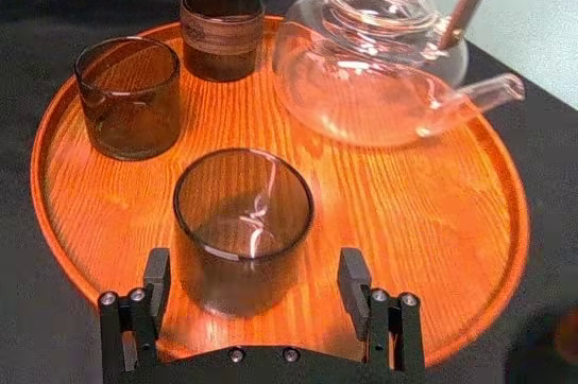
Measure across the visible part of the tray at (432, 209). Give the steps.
Physical span ~ 31.0 cm
Edge pixels: (30, 181), (524, 195)
Span in pixels = sqrt((524 - 30)**2 + (195 - 181)**2) = 494 px
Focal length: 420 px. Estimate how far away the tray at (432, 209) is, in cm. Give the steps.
Distance = focal length * physical span / span in pixels = 420 * 31.0 / 494 = 26.4 cm
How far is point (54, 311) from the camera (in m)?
0.21
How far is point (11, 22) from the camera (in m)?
0.42
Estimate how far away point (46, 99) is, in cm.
33.4
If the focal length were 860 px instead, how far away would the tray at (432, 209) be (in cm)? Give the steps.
Distance = focal length * physical span / span in pixels = 860 * 31.0 / 494 = 54.0 cm
